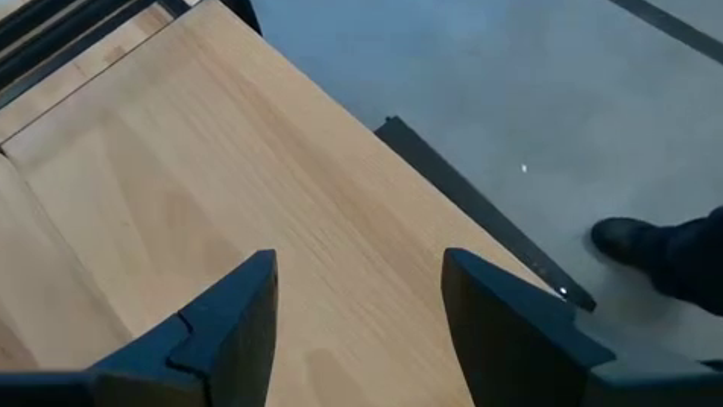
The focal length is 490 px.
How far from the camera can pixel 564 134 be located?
4.680 feet

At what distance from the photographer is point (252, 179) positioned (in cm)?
31.8

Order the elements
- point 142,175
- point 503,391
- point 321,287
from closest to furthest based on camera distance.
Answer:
point 503,391, point 321,287, point 142,175

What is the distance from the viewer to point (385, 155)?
32.2 cm

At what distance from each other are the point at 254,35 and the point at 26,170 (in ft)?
0.623

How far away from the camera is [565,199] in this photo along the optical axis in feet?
4.431

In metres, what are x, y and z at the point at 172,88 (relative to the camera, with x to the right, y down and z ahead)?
(-0.139, -0.084, 0.348)

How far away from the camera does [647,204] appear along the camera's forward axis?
4.409 feet

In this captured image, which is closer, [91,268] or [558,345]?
[558,345]

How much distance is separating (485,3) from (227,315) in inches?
68.38

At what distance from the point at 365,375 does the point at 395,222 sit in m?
0.091

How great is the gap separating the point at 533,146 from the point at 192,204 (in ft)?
4.135

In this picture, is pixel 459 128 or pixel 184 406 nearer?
pixel 184 406

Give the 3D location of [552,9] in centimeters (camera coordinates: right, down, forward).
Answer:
(60.9, -62.4, 160.0)

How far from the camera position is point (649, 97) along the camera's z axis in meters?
1.466

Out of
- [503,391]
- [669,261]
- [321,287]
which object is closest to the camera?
[503,391]

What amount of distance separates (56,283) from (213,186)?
0.244 meters

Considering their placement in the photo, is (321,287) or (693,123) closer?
(321,287)

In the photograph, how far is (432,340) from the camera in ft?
0.915

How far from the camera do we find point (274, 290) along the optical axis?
0.094 m

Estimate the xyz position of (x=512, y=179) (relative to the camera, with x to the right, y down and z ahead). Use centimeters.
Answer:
(40.9, -6.6, 137.7)

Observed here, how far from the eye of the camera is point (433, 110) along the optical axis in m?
1.468

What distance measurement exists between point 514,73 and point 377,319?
1.384 metres
